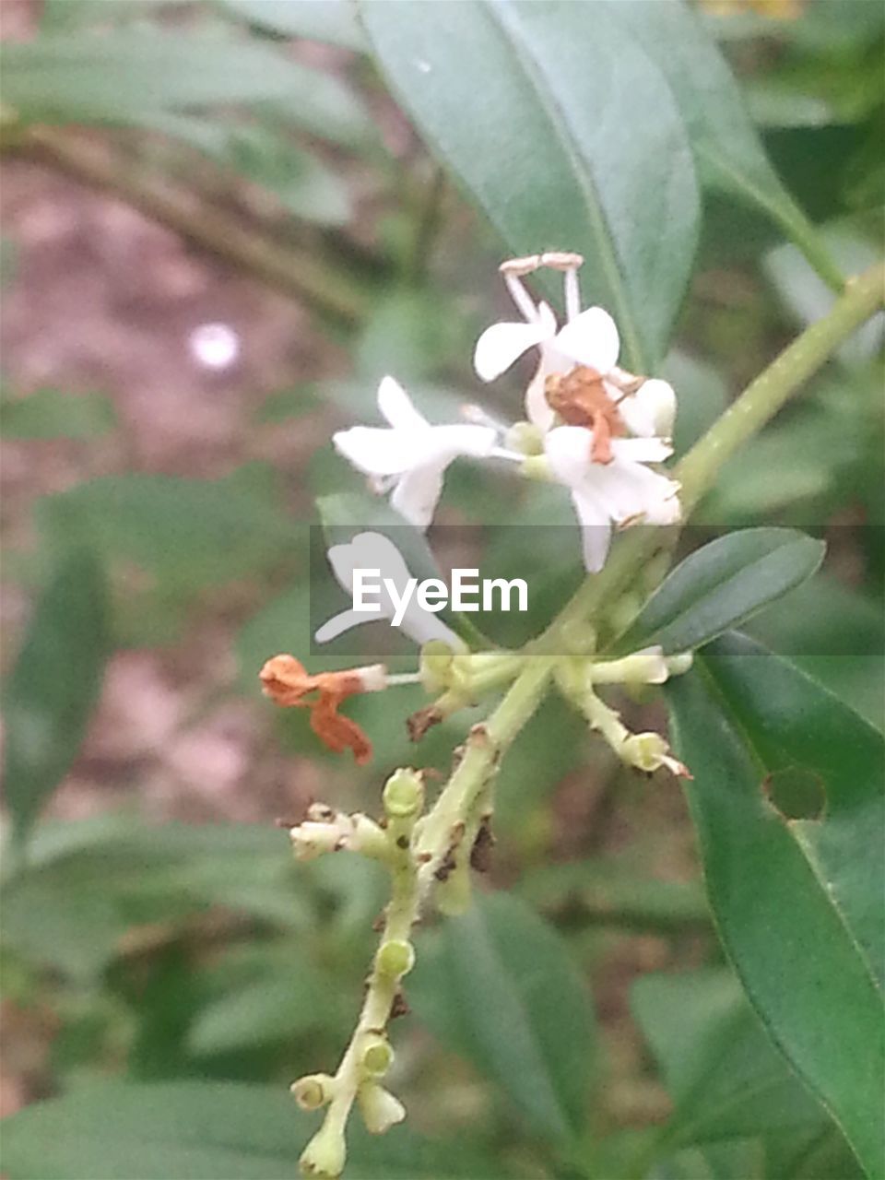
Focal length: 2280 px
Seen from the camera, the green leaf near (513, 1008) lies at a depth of 26 centimetres.
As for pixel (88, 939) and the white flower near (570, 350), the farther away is pixel (88, 939).
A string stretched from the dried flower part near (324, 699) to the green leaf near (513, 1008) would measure 10 centimetres.
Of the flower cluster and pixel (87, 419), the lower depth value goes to the flower cluster.
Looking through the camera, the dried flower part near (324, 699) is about 18 centimetres away.
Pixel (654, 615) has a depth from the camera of 18 centimetres.
